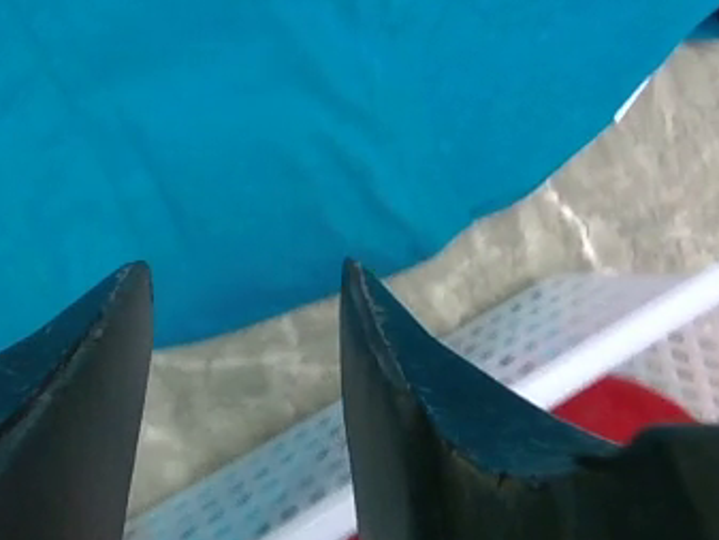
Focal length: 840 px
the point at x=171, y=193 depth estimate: 0.297 meters
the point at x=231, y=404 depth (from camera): 0.335 meters
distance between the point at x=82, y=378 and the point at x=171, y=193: 0.207 meters
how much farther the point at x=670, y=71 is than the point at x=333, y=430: 0.051 meters
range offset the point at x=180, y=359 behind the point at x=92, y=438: 0.217 meters
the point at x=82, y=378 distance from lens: 0.097 meters
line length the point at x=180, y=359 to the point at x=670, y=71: 0.242 meters
